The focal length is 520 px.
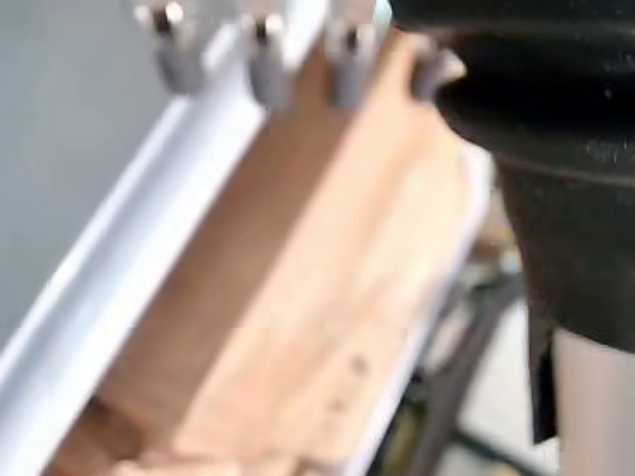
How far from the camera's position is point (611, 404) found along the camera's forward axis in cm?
8.3

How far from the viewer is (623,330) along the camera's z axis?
7.5 cm

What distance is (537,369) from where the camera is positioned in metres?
0.094

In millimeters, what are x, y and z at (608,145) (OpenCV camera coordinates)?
(31, -10, 57)

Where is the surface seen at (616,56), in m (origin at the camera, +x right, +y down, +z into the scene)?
(0.031, -0.019, 0.055)

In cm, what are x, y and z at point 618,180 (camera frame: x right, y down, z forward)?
(3.3, -0.7, 5.9)

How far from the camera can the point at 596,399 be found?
0.278 ft

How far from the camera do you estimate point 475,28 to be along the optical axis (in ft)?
0.201

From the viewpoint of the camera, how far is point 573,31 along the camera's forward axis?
53mm

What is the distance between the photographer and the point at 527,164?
0.218 feet

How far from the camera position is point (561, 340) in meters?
0.085

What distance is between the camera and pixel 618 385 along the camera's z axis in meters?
0.080
